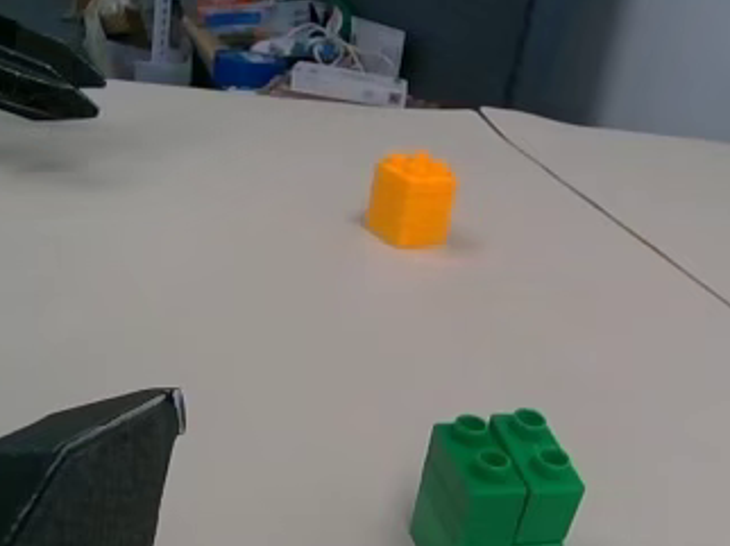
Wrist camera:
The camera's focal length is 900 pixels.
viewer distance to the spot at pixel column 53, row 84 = 0.468m
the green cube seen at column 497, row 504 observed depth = 0.212m
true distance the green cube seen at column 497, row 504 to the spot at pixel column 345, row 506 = 0.060m
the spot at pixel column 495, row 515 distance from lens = 0.214m
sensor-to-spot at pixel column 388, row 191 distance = 0.451m
